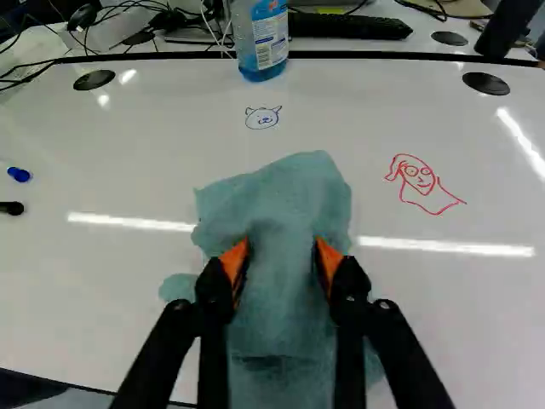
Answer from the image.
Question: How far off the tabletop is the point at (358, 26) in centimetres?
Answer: about 3.0 cm

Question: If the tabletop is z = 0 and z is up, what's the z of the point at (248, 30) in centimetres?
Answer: about 8.0 cm

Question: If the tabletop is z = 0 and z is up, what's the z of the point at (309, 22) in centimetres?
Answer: about 3.4 cm

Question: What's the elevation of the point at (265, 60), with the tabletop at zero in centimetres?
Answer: about 3.4 cm

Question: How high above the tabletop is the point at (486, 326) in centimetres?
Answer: about 0.0 cm

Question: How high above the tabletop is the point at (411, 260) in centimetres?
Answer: about 0.0 cm

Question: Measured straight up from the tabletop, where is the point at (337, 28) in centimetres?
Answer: about 2.5 cm

